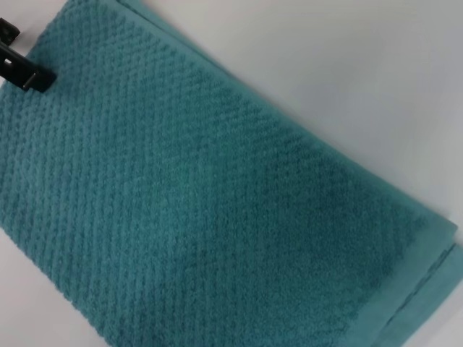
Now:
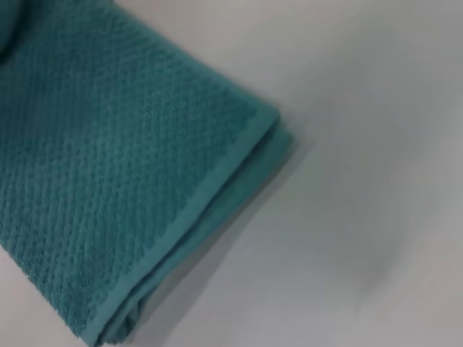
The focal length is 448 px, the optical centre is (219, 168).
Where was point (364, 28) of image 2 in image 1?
[407, 36]
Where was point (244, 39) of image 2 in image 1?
[284, 41]
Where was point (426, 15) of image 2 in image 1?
out of view
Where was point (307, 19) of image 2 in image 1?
[349, 23]
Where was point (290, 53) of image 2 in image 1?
[330, 58]
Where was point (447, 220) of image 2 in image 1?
out of view
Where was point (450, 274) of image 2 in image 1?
out of view
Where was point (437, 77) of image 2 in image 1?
out of view
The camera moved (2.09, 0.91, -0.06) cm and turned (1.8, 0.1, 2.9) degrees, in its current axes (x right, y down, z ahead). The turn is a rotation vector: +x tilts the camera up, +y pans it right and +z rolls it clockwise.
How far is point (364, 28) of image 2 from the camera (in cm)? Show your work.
Match in image 1: (407, 36)
Lens distortion: small
Without the rotation = (407, 36) rotated by (-1.8, -0.1, -2.9) degrees = (398, 42)
Parallax in x = 398 - 364 = 34 px
Pixels from centre = 398 - 219 = 179 px
Depth = (focal length * move right - pixels from centre * move ahead) / parallax = (448 * 2.09 - 179 * (-0.06)) / 34 = (936.32 - (-10.74)) / 34 = 947.06 / 34 = 27.9 cm
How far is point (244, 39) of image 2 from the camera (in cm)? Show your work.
Match in image 1: (284, 41)
Lens distortion: small
Without the rotation = (284, 41) rotated by (-1.8, -0.1, -2.9) degrees = (277, 53)
Parallax in x = 277 - 244 = 33 px
Pixels from centre = 277 - 219 = 58 px
Depth = (focal length * move right - pixels from centre * move ahead) / parallax = (448 * 2.09 - 58 * (-0.06)) / 33 = (936.32 - (-3.48)) / 33 = 939.8 / 33 = 28.5 cm
